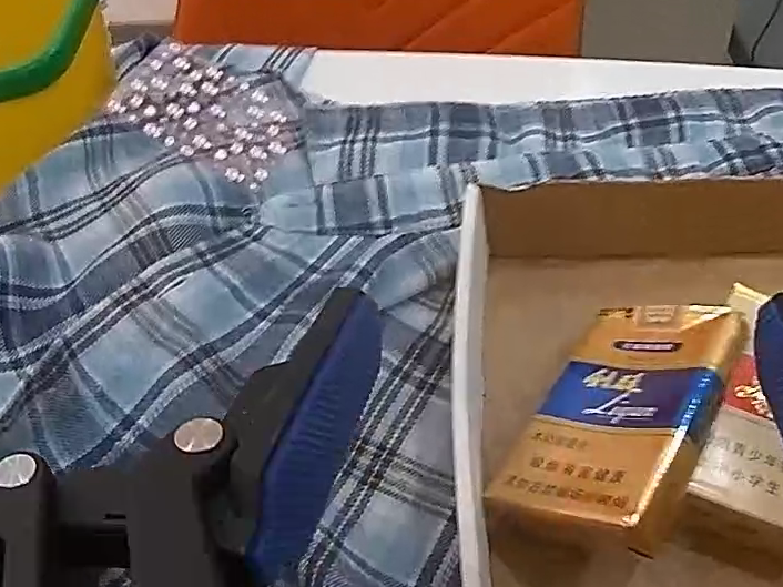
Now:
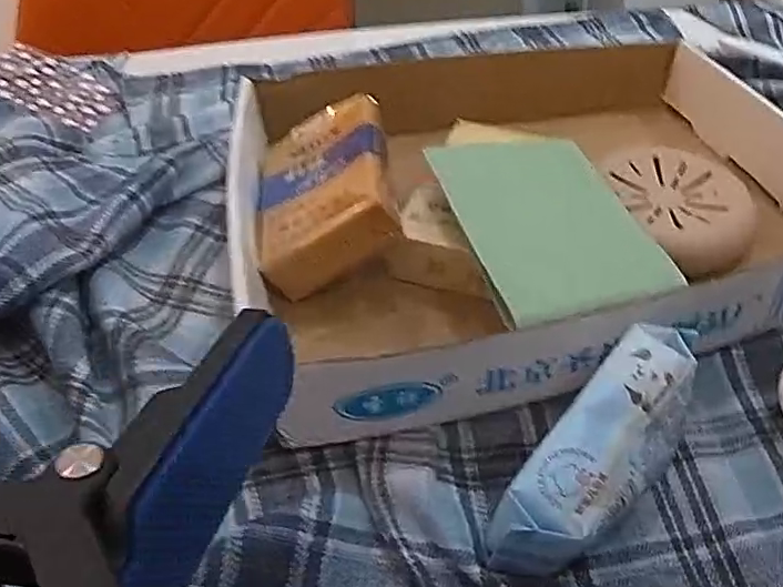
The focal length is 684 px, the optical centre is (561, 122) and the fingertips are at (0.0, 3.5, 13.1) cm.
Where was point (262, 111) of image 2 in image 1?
[491, 222]
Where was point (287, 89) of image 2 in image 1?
[526, 200]
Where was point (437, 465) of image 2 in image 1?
out of view
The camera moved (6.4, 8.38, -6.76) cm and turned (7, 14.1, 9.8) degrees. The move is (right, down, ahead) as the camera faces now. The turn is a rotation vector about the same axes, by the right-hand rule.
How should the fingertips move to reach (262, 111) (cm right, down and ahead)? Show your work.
In image 1: (491, 222)
Lens distortion: large, but it has little effect on this depth
Without the rotation = (491, 222) rotated by (-7, -14.1, -9.8) degrees = (337, 344)
Shift in y = 344 - 111 = 233 px
Pixels from centre = 344 - 122 = 222 px
Depth = (focal length * move down - pixels from centre * move ahead) / shift = (684 * 8.38 - 222 * (-6.76)) / 233 = (5731.92 - (-1500.72)) / 233 = 7232.64 / 233 = 31.0 cm
Right of the camera ~ -14.6 cm
Down from the camera ~ -0.5 cm
From the fingertips = (right, down, depth) - fingertips = (-14.6, -0.5, 31.0) - (0.0, 3.5, 13.1) = (-14.6, -4.0, 17.9) cm
Between the fingers? no
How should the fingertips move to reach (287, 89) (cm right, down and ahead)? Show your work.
In image 1: (526, 200)
Lens distortion: large, but it has little effect on this depth
Without the rotation = (526, 200) rotated by (-7, -14.1, -9.8) degrees = (372, 312)
Shift in y = 312 - 89 = 223 px
Pixels from centre = 312 - 122 = 190 px
Depth = (focal length * move down - pixels from centre * move ahead) / shift = (684 * 8.38 - 190 * (-6.76)) / 223 = (5731.92 - (-1284.4)) / 223 = 7016.32 / 223 = 31.5 cm
Right of the camera ~ -13.4 cm
Down from the camera ~ -1.6 cm
From the fingertips = (right, down, depth) - fingertips = (-13.4, -1.6, 31.5) - (0.0, 3.5, 13.1) = (-13.4, -5.1, 18.4) cm
Between the fingers? no
